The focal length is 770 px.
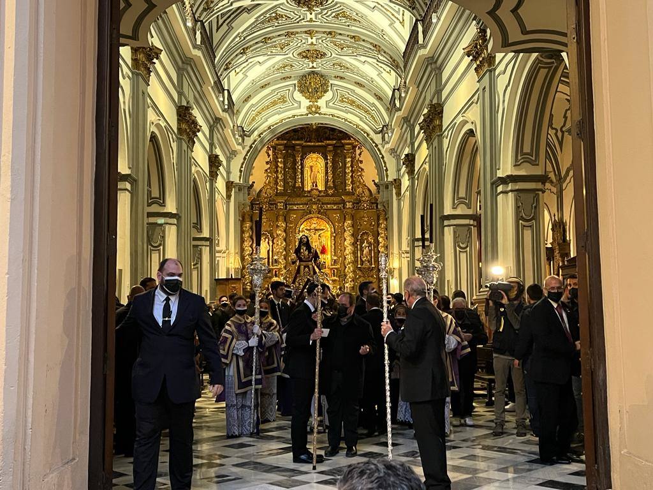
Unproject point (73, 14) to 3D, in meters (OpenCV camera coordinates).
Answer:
(-1.35, -1.23, 4.09)

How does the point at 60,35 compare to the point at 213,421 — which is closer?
the point at 60,35

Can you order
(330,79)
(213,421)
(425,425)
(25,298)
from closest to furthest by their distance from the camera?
(25,298) < (425,425) < (213,421) < (330,79)

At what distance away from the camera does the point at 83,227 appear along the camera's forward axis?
4.21 metres

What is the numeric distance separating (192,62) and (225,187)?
37.8ft

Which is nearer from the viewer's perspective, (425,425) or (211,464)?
(425,425)

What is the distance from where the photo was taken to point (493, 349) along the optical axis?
849 centimetres

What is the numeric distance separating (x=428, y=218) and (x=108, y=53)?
18.2 metres

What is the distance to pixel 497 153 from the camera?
13.5 m

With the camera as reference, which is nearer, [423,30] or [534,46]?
[534,46]

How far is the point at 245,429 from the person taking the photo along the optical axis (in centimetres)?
875

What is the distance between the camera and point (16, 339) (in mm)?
3418

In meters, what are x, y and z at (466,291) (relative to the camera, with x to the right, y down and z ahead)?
(3.27, 1.10, 17.89)

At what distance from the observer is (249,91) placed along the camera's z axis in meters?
29.1

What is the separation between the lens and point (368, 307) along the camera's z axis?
8.55 meters

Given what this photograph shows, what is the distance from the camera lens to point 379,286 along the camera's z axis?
3284 centimetres

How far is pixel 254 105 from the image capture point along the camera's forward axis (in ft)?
101

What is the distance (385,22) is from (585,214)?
1939 cm

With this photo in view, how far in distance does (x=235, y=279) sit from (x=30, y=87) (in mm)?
21457

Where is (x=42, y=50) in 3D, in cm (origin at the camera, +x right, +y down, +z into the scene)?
(-135, -93, 364)

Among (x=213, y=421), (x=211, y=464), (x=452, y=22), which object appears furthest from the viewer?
(x=452, y=22)

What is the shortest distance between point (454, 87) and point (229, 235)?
1561 cm

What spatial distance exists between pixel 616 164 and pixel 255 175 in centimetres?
3327
